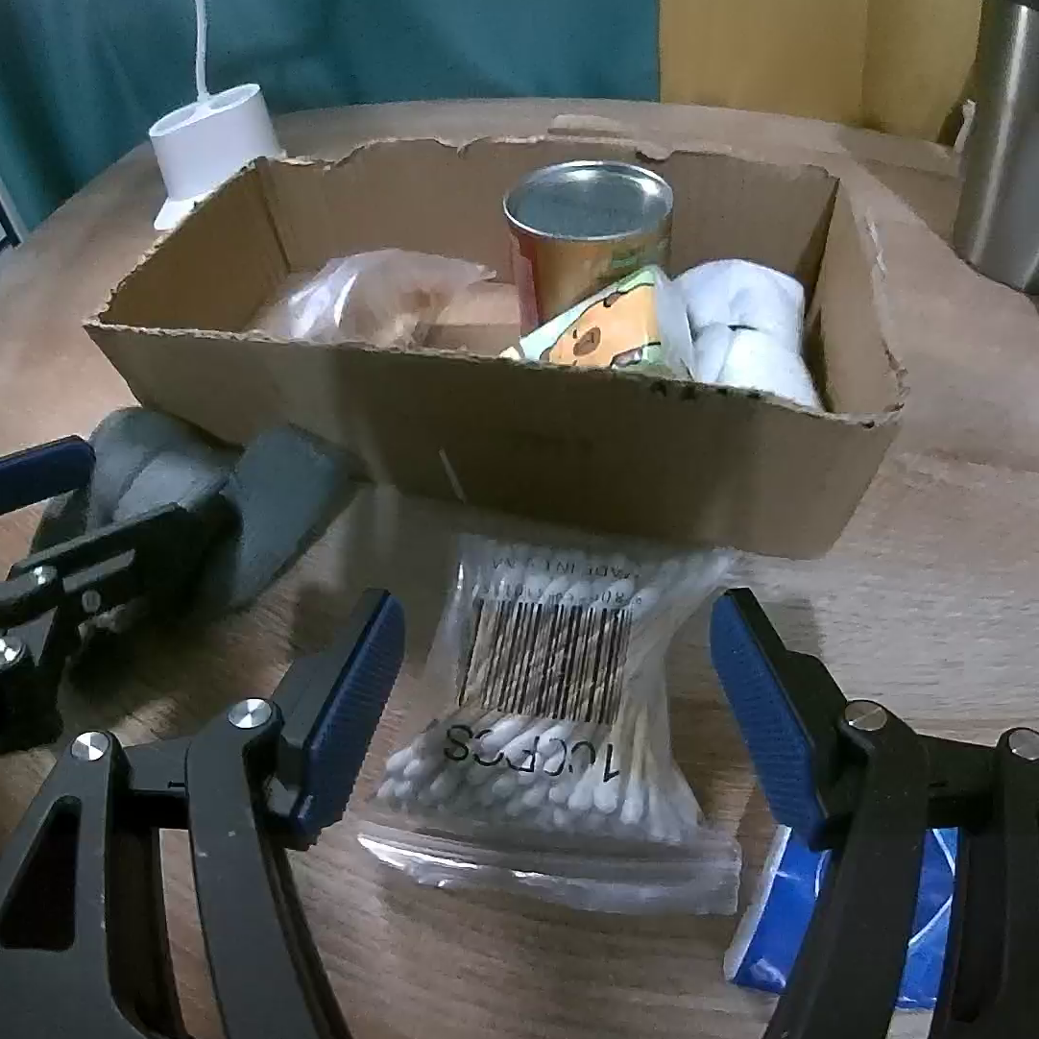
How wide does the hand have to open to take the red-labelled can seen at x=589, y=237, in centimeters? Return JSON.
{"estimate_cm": 4.9}
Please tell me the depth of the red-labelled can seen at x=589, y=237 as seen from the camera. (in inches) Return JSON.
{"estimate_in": 6.4}
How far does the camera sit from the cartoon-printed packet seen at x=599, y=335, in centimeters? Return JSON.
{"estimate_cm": 15.6}
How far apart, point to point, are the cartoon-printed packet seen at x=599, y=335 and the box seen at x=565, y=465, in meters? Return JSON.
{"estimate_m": 0.036}
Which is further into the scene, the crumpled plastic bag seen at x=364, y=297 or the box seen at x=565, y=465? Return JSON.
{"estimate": "crumpled plastic bag"}
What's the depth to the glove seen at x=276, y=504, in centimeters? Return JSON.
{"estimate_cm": 15.5}
